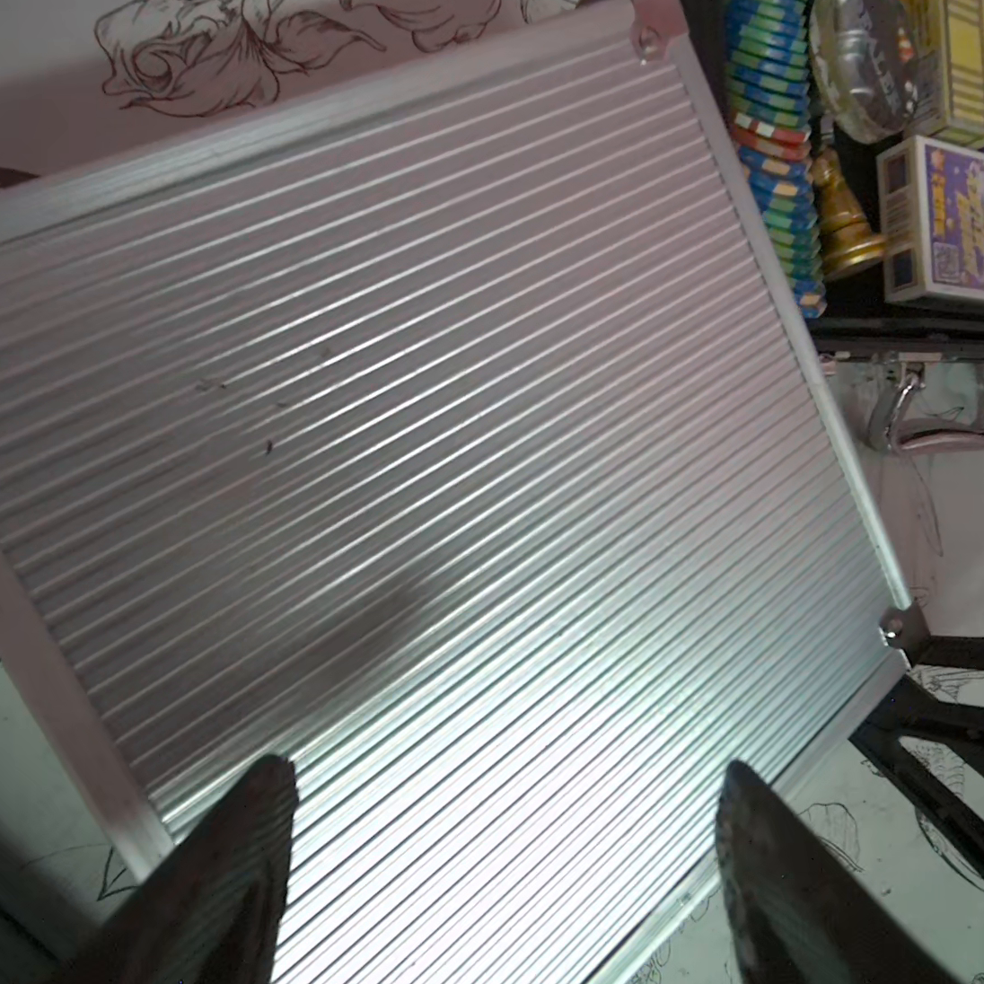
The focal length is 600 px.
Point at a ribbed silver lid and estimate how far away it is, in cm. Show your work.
Position in the image: (374, 447)
Endpoints: (18, 689), (819, 376)
Apparent size = √((819 - 18)² + (689 - 376)²) = 860 px
Actual size ≈ 20.6 cm
Distance from the camera = focal length · actual size / apparent size = 600 · 20.6 / 860 = 14.4 cm
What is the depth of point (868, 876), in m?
0.263
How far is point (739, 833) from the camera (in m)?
0.086
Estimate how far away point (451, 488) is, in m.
0.139
